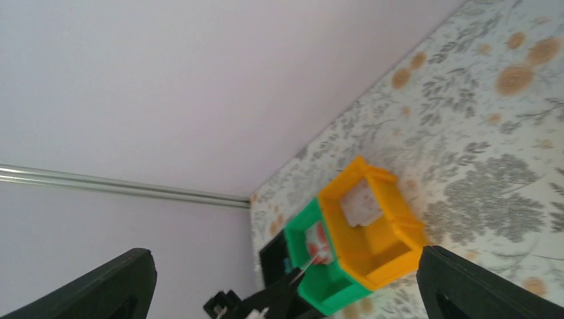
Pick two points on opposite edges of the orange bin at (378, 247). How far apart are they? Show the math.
True span ≈ 18.0 cm
Edges: (340, 174), (400, 276)
Span in pixels = √((400 − 340)² + (276 − 174)²) = 118 px
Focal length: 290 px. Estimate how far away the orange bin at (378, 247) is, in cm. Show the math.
Depth = focal length × true span / span in pixels = 290 × 18.0 / 118 = 44.2 cm
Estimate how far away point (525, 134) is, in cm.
34.4
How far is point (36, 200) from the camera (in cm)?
66.8
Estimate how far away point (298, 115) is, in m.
0.63
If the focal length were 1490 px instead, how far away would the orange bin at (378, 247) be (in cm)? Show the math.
Depth = focal length × true span / span in pixels = 1490 × 18.0 / 118 = 227.3 cm
